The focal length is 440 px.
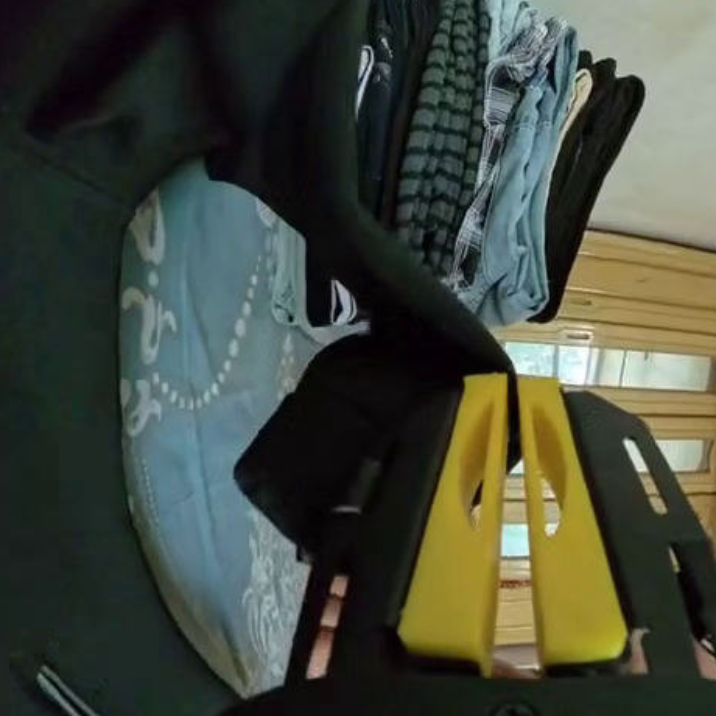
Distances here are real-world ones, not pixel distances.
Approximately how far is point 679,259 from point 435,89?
1.87 m

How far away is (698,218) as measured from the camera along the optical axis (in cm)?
135.4

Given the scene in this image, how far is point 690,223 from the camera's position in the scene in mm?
1435

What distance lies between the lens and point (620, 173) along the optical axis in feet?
3.87

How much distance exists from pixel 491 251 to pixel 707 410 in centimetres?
208.0

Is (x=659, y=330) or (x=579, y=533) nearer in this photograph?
(x=579, y=533)

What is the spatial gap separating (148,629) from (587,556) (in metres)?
0.32

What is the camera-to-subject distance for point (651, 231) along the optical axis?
1658mm

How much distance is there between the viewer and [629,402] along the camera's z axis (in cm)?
188.3

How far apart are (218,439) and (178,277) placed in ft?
0.55

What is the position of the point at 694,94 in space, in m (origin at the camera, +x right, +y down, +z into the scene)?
(0.669, -0.612, 0.664)

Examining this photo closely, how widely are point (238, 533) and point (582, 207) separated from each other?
1.998 feet

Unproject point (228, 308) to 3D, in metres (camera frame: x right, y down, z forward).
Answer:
(-0.137, -0.051, 0.464)

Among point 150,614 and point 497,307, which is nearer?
point 150,614

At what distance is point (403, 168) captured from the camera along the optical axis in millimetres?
550

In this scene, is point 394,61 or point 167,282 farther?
point 394,61

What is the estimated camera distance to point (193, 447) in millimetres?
399

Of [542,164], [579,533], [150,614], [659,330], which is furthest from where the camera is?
[659,330]

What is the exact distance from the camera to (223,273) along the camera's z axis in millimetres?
446

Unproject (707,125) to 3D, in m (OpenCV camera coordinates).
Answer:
(0.794, -0.612, 0.756)

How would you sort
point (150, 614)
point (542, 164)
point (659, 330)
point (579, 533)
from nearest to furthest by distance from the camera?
point (579, 533), point (150, 614), point (542, 164), point (659, 330)

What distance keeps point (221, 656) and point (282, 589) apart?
0.778ft

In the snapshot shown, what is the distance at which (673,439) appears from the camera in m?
1.83
